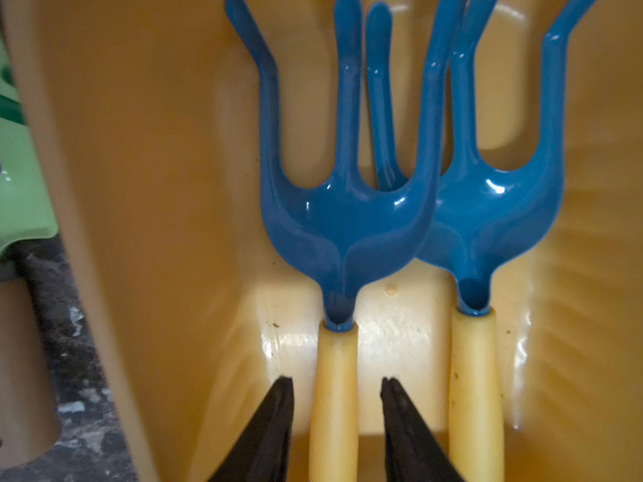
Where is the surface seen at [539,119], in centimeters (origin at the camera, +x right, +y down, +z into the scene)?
(9.2, -4.8, 10.7)

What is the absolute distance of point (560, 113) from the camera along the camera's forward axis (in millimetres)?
100

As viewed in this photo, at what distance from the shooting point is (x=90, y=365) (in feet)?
0.468

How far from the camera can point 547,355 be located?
11.9 centimetres

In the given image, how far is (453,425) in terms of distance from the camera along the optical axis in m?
0.116

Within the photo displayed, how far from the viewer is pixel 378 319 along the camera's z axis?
12.9 cm

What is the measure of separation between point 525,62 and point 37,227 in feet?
0.708

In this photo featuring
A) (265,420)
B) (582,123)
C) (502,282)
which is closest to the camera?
(265,420)

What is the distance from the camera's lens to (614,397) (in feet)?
0.302

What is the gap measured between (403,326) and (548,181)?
0.084m

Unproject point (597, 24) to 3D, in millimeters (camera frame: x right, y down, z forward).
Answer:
(97, -71, 88)

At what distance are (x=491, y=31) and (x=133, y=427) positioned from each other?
170 millimetres

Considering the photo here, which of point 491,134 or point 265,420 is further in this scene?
point 491,134

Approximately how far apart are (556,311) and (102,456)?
0.801 ft

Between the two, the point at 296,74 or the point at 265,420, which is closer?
the point at 265,420

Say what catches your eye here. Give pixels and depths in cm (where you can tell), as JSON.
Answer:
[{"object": "box", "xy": [146, 209]}, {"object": "rake", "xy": [347, 225], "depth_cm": 11.0}]

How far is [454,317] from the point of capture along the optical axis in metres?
0.112

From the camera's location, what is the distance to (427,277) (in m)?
0.122
